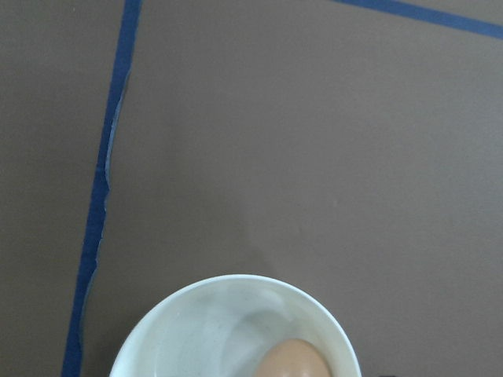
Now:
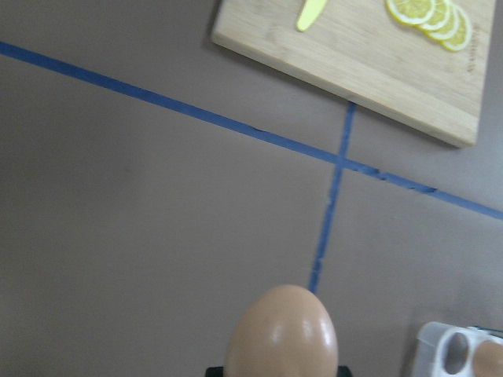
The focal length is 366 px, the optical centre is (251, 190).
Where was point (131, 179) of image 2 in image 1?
[442, 126]
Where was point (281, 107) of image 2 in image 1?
out of view
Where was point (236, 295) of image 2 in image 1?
out of view
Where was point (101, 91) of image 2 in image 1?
[394, 19]
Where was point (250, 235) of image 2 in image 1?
out of view
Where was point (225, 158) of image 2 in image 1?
out of view
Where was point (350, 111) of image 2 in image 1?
out of view
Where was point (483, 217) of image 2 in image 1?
out of view
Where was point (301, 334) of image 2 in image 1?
out of view
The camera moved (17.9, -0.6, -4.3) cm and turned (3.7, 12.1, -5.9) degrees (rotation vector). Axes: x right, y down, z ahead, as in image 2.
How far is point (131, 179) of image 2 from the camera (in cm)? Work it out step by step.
Match in image 1: (442, 126)
Lens distortion: small
Without the rotation = (442, 126) rotated by (-3.7, -12.1, 5.9) degrees = (355, 169)
Disparity in x = 355 - 131 = 224 px
Pixels from centre = 355 - 251 = 104 px
Depth = (focal length × move right - pixels from centre × move ahead) / disparity = (366 × 17.9 - 104 × (-4.3)) / 224 = (6551.4 - (-447.2)) / 224 = 6998.6 / 224 = 31.2 cm
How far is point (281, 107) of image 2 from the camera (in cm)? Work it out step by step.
Match in image 1: out of view, so can't triangulate
Depth ≈ 36.8 cm
